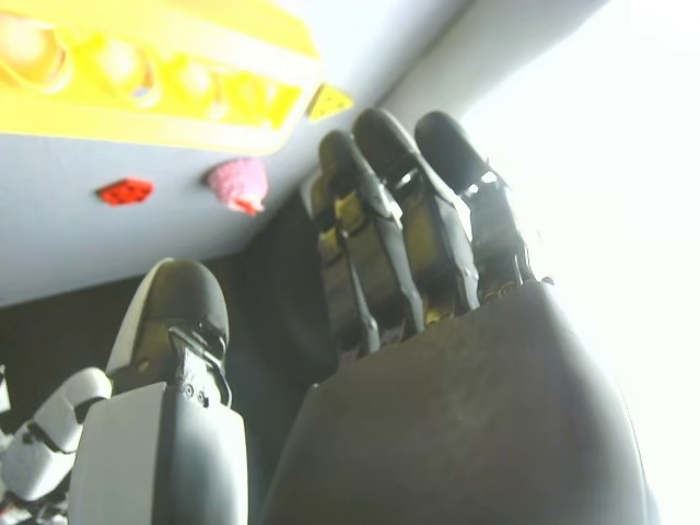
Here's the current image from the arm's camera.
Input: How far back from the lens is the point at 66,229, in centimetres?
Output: 43.8 centimetres, roughly.
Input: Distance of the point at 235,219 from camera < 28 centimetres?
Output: No.
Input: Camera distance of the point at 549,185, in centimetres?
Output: The point at 549,185 sits about 36.5 centimetres away.
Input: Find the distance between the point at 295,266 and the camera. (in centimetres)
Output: It's about 71.8 centimetres away.
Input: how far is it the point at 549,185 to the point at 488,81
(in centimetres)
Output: Close to 12.3 centimetres.
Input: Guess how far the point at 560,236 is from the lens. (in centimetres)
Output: I'd estimate 37.6 centimetres.
